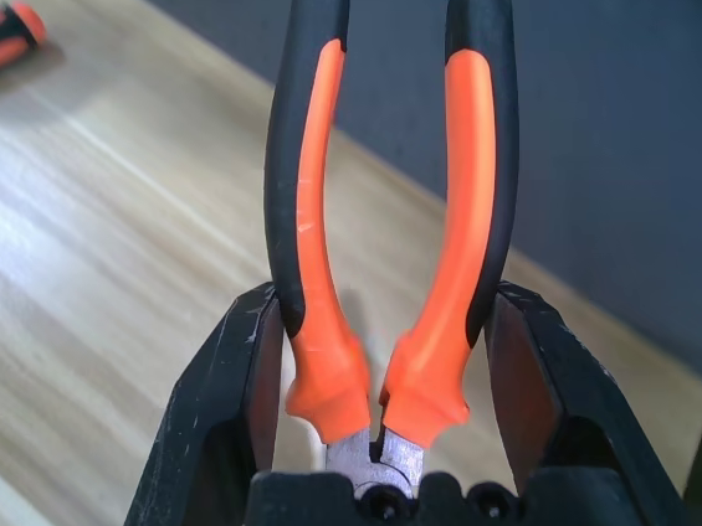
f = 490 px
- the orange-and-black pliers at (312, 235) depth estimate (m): 0.11
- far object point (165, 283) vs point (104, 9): point (104, 9)
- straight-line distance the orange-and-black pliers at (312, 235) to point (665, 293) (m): 0.20
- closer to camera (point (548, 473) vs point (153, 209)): point (548, 473)
